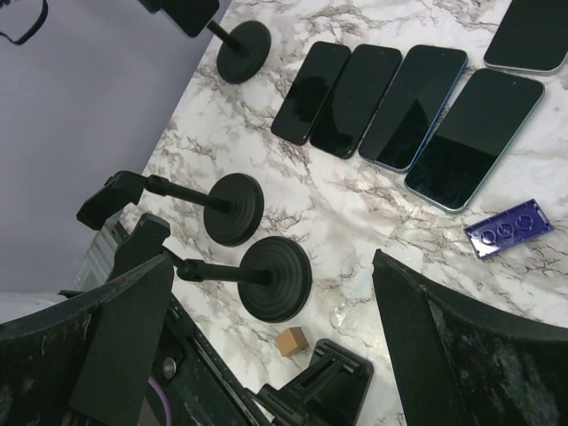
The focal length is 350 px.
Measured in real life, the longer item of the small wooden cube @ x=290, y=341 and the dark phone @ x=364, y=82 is the dark phone.
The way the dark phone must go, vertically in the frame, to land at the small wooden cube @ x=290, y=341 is down.
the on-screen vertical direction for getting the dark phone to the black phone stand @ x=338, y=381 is down
